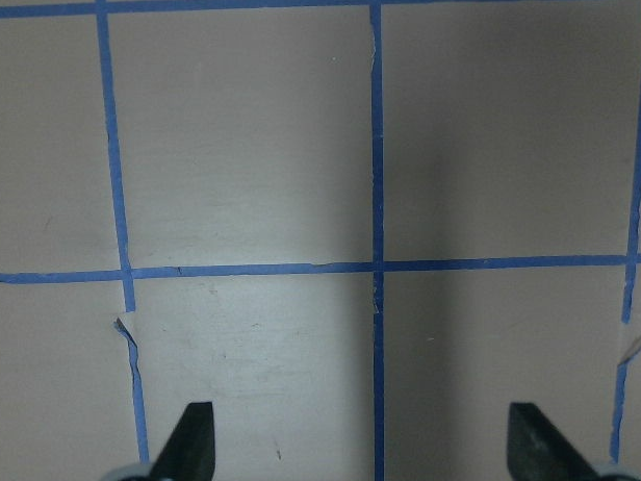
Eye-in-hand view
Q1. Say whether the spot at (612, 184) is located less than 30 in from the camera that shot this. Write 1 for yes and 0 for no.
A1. 1

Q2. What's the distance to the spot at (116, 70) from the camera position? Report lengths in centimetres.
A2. 43.3 cm.

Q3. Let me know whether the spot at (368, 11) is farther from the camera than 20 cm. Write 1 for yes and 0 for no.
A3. 1

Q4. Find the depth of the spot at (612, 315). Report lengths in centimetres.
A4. 47.2 cm.

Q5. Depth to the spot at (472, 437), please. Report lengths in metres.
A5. 0.495 m.

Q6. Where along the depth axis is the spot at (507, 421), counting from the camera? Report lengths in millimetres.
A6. 491 mm.

